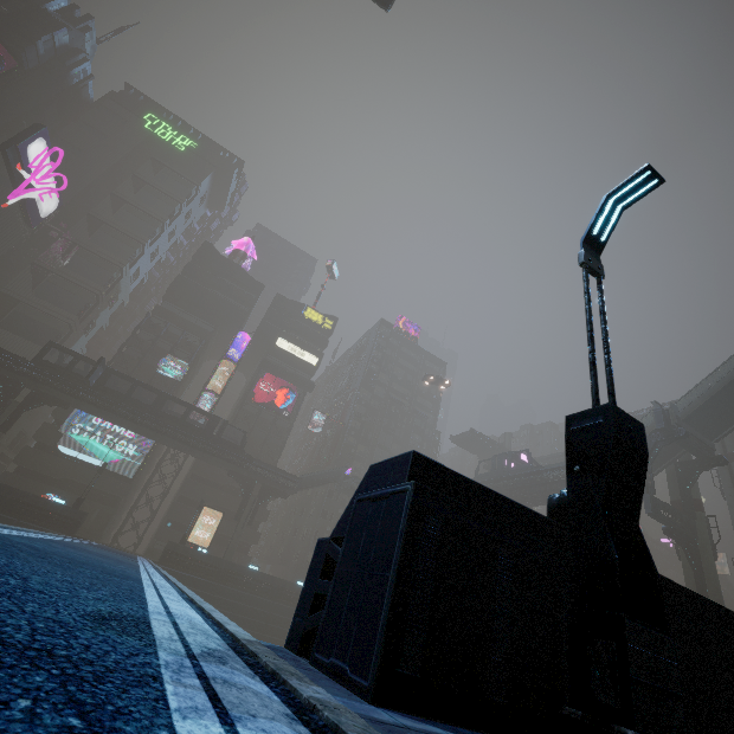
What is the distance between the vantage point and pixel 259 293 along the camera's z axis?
213 feet

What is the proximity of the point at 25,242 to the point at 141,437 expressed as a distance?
34446 millimetres

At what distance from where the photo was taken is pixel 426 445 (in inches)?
2780

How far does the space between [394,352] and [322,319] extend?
16208 millimetres

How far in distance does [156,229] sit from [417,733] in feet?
257

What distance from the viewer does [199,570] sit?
3732 centimetres

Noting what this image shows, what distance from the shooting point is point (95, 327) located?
202 feet

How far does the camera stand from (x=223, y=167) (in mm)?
77315

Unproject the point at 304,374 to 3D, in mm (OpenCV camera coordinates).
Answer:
(-10656, 1296, 64648)

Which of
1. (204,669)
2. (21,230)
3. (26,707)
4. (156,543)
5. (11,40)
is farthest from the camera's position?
(11,40)

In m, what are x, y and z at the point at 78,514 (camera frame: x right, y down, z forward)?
(-26.58, 13.57, 34.81)

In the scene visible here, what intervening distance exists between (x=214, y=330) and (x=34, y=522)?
34789mm

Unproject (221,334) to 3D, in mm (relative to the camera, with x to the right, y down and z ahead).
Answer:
(-24950, -5609, 64967)

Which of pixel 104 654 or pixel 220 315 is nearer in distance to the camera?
pixel 104 654

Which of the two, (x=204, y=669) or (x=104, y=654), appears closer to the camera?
(x=104, y=654)

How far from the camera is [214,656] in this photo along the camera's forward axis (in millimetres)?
2592

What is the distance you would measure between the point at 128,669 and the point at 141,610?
7.55ft

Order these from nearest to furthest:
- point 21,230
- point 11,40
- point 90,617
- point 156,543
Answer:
point 90,617 < point 156,543 < point 21,230 < point 11,40

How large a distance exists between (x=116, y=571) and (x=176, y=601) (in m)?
3.12

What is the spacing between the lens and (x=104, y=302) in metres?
60.0

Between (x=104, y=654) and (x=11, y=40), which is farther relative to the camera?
(x=11, y=40)

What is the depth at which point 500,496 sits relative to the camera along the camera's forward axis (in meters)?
4.21

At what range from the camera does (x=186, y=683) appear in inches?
70.5
